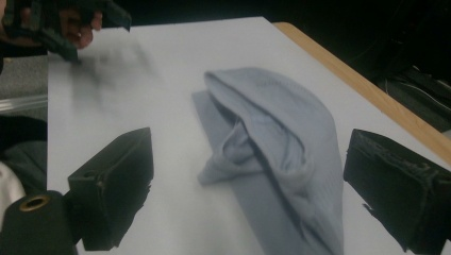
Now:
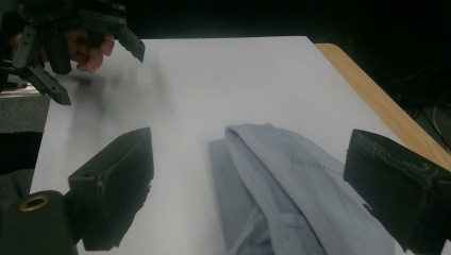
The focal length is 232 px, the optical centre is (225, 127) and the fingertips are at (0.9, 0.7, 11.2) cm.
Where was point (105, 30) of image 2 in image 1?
[94, 6]
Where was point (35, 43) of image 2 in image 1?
[42, 14]
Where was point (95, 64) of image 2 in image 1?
[87, 39]
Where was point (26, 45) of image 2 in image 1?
[36, 14]
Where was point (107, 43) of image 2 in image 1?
[96, 19]
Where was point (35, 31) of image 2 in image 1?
[41, 5]
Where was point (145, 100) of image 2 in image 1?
[132, 71]
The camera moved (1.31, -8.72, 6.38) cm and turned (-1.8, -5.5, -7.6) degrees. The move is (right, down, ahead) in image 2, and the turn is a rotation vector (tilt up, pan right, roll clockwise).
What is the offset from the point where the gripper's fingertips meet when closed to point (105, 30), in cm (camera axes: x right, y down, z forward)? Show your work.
In image 1: (94, 6)
Lens distortion: small
Without the rotation = (94, 6) rotated by (1.8, 5.5, 7.6) degrees = (137, -12)
Parallax in y = -12 - 30 = -42 px
Pixels from centre = -12 - 127 = -139 px
Depth = (focal length * move down - pixels from centre * move ahead) / parallax = (232 * (-8.72) - (-139) * 6.38) / (-42) = (-2023.04 - (-886.82)) / (-42) = -1136.22 / (-42) = 27.1 cm
Right of the camera ~ -14.1 cm
Down from the camera ~ -11.5 cm
From the fingertips = (right, down, depth) - fingertips = (-14.1, -11.5, 27.1) - (0.9, 0.7, 11.2) = (-15.0, -12.2, 15.9) cm
Between the fingers? no
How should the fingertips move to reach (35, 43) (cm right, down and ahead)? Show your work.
In image 1: (42, 14)
Lens distortion: small
Without the rotation = (42, 14) rotated by (1.8, 5.5, 7.6) degrees = (89, -8)
Parallax in x = 89 - 35 = 54 px
Pixels from centre = 89 - 225 = -136 px
Depth = (focal length * move right - pixels from centre * move ahead) / parallax = (232 * 1.31 - (-136) * 6.38) / 54 = (303.92 - (-867.68)) / 54 = 1171.6 / 54 = 21.7 cm
Right of the camera ~ -17.9 cm
Down from the camera ~ -8.0 cm
From the fingertips = (right, down, depth) - fingertips = (-17.9, -8.0, 21.7) - (0.9, 0.7, 11.2) = (-18.8, -8.7, 10.5) cm
Between the fingers? no
